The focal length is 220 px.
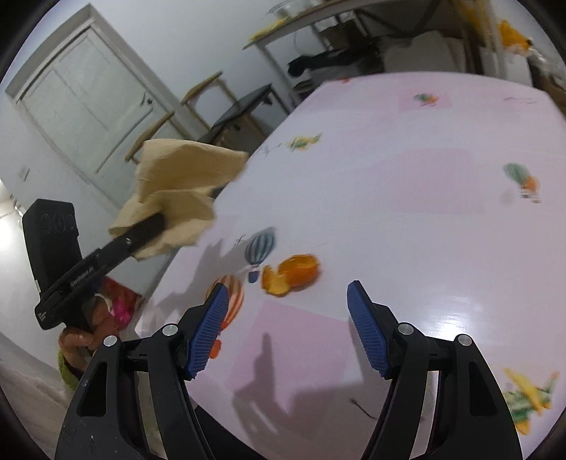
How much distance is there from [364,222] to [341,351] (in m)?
0.124

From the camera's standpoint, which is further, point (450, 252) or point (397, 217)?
point (397, 217)

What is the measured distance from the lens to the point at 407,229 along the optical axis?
7.03 inches

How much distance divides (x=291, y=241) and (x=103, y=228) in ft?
5.274

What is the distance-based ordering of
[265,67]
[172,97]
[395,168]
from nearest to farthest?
[395,168] < [172,97] < [265,67]

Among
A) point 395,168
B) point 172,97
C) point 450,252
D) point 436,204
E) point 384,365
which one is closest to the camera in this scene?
point 384,365

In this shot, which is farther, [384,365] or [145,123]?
[145,123]

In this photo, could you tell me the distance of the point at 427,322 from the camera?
12.7 cm

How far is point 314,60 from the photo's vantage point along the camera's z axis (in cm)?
86.1

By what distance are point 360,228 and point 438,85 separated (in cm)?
35.4

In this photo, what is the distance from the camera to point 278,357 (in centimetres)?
16.8

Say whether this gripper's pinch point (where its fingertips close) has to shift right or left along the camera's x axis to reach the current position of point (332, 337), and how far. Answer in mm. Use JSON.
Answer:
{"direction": "right", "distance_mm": 35}

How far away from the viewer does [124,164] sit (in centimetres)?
112.9

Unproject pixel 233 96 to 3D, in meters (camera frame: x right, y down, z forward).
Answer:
(-0.385, -0.966, 1.274)

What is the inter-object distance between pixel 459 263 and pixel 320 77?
1.173m

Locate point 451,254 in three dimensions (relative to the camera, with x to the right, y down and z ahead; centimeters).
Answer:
(13.8, 1.8, 14.4)

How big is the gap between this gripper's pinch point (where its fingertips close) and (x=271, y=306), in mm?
83

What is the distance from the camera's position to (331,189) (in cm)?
25.3

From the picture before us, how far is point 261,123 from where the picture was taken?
1.317 metres

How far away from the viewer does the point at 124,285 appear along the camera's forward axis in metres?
1.282

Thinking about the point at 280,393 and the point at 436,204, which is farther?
the point at 436,204

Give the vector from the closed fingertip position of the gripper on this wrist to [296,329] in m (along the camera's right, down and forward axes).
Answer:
(0.007, 0.048, 0.048)

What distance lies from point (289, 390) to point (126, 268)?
5.422ft

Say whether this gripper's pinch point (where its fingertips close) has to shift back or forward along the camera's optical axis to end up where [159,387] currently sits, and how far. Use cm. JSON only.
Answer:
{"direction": "back", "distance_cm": 8.6}

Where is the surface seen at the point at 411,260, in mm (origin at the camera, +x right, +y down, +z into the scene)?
(105, 23, 162)

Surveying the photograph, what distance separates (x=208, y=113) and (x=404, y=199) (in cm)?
148.5

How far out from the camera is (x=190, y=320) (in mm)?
80
